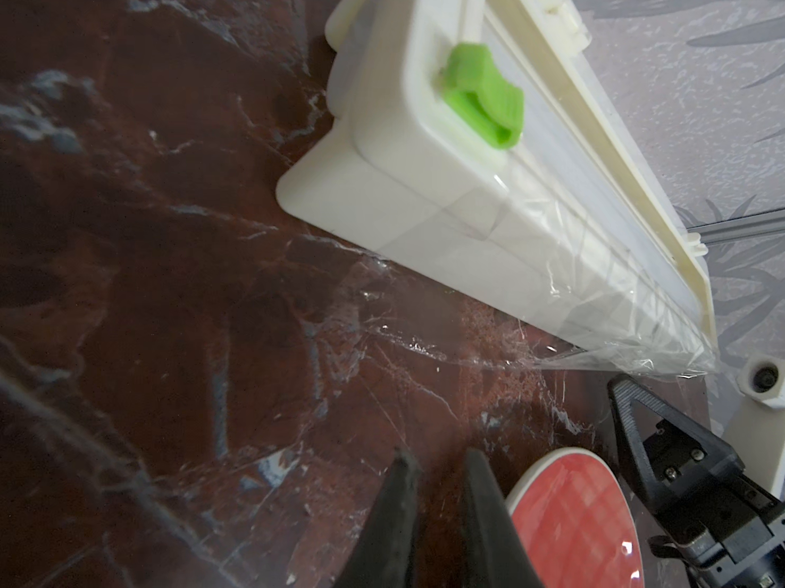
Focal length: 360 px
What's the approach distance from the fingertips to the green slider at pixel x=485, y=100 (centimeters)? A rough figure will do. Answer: 2 cm
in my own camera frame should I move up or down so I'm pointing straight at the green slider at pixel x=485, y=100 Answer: up
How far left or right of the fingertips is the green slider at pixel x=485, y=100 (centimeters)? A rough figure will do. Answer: right 1 cm
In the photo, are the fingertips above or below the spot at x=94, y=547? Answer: above
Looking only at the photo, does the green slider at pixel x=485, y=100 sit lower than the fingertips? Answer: no
